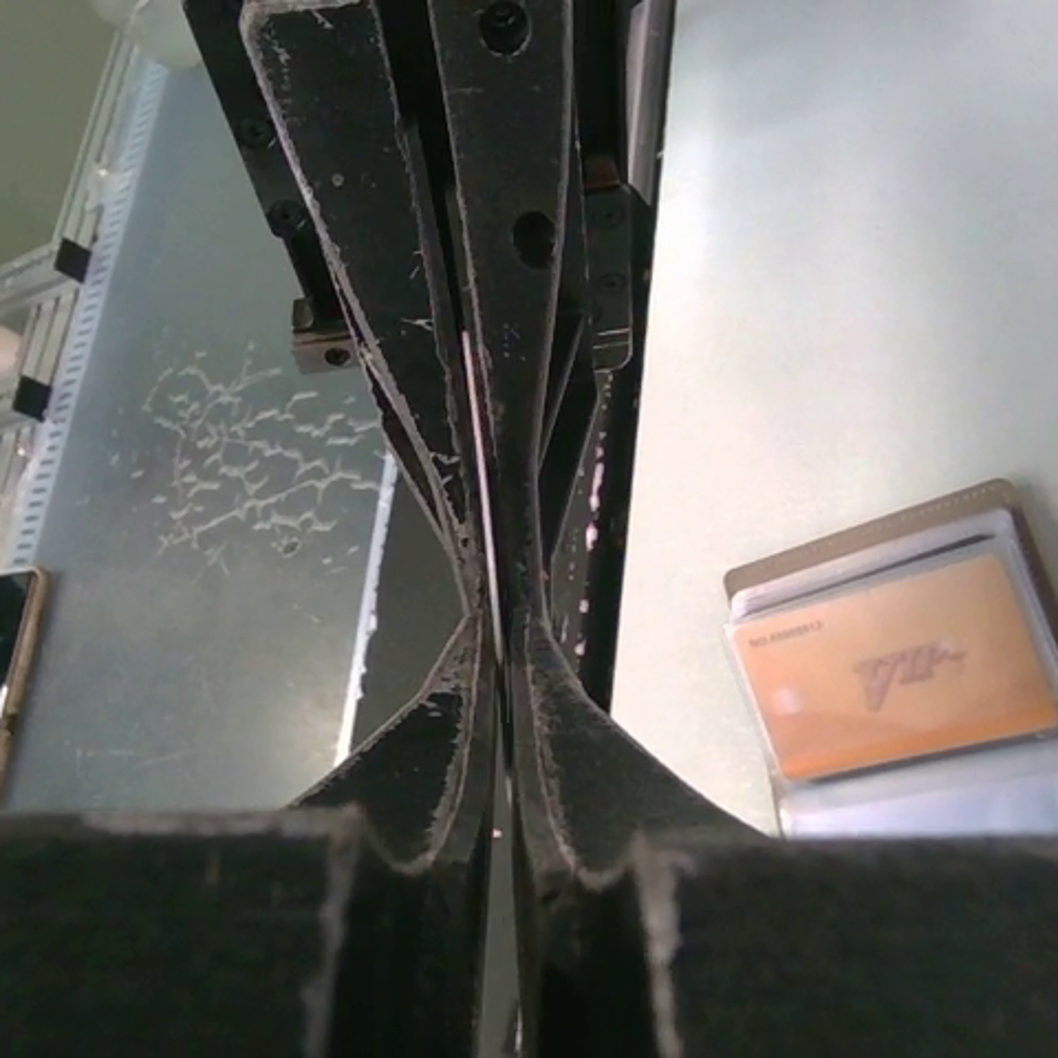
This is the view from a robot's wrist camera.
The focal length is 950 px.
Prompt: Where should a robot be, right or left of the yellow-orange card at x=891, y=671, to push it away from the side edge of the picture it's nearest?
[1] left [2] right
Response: 2

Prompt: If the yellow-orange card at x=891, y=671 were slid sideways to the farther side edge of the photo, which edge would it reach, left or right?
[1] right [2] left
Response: 2

